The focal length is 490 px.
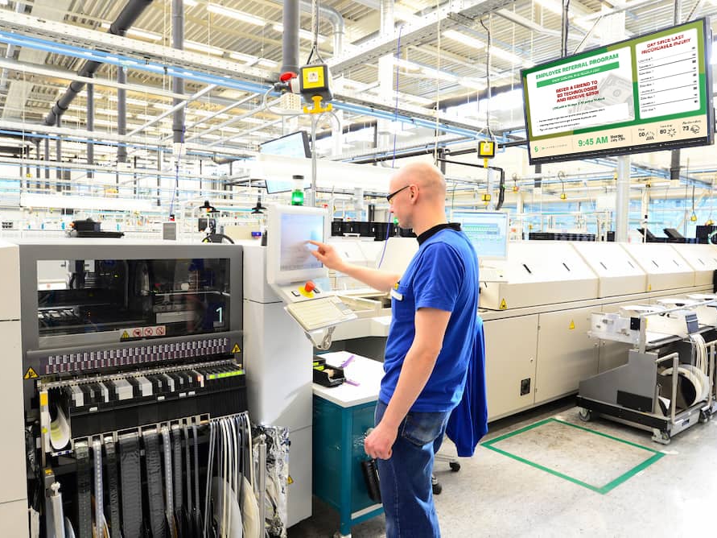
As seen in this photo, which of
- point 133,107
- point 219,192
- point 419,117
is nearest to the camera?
point 419,117

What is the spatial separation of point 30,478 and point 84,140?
863 cm

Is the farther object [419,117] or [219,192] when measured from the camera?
[219,192]

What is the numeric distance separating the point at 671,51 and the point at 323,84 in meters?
2.19

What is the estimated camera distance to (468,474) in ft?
8.61

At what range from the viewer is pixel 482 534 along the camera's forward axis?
2100mm

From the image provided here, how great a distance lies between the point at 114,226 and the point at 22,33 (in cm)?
734

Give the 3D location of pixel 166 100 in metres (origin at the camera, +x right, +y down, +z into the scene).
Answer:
(-3.85, -3.39, 9.90)

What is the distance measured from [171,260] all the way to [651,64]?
2.96 m

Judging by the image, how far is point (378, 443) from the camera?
135cm

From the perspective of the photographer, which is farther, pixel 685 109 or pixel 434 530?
pixel 685 109

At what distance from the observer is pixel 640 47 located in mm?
2974

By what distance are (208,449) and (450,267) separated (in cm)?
117

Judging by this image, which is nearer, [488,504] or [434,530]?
[434,530]

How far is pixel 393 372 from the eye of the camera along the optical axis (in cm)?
146

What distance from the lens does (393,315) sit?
4.85 feet

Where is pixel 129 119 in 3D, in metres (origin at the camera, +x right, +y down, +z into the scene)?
(-5.68, -3.71, 12.23)

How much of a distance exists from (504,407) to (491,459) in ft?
1.43

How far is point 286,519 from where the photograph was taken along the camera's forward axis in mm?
1838

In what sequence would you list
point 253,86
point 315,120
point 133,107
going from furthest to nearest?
1. point 133,107
2. point 253,86
3. point 315,120

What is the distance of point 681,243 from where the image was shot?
540cm

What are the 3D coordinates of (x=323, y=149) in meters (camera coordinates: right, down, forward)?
(-0.81, -2.73, 11.26)

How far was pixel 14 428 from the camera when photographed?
1350mm
